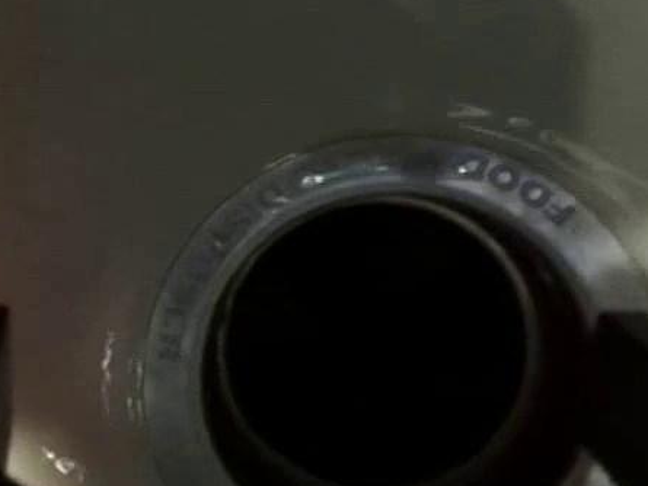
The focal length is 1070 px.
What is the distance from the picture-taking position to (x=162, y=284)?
24.2cm

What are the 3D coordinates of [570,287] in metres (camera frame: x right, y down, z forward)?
(0.052, 0.010, 0.250)

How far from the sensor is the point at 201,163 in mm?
240

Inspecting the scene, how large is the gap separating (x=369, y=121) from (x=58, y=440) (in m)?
0.10

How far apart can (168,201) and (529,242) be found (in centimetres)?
7.9

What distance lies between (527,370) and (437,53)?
73mm

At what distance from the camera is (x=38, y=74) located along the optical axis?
0.765ft

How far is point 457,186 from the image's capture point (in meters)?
0.25

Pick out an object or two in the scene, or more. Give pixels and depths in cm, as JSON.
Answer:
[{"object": "drain", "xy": [377, 367], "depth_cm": 25.2}]

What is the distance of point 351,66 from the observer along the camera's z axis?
0.788 feet

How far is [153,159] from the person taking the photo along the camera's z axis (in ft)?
0.78

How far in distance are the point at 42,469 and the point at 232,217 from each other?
7.4cm

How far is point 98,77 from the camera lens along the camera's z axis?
23.5cm

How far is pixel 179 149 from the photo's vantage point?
0.783 ft

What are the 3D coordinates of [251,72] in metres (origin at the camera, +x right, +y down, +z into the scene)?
(-0.016, -0.038, 0.238)
